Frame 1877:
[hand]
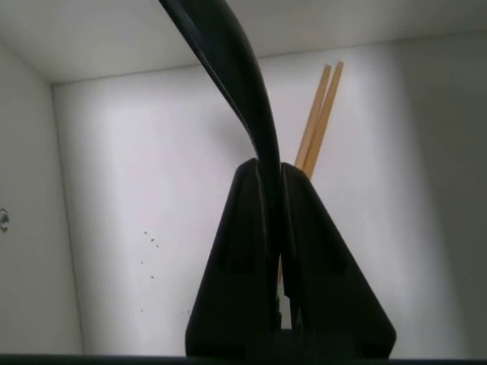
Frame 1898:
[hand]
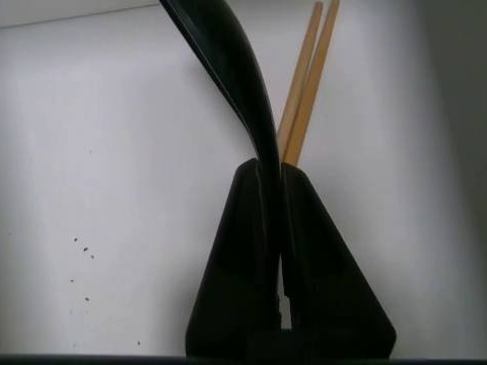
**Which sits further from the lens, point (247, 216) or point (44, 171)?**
Point (44, 171)

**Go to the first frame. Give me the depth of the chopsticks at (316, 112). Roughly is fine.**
About 22 centimeters

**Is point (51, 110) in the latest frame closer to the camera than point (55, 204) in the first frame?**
Yep

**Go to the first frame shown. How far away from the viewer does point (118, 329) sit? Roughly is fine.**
About 20 centimeters

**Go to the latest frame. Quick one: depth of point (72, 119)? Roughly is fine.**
About 15 centimeters

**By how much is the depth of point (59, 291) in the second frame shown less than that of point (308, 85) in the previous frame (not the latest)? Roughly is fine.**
8 centimeters

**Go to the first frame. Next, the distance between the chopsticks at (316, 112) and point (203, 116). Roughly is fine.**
About 8 centimeters

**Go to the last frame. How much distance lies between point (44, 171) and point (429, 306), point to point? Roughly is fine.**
About 20 centimeters

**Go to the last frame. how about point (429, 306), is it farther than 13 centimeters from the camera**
Yep

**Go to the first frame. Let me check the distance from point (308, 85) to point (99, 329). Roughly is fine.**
About 21 centimeters

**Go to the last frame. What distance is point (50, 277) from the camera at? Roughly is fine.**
About 15 centimeters

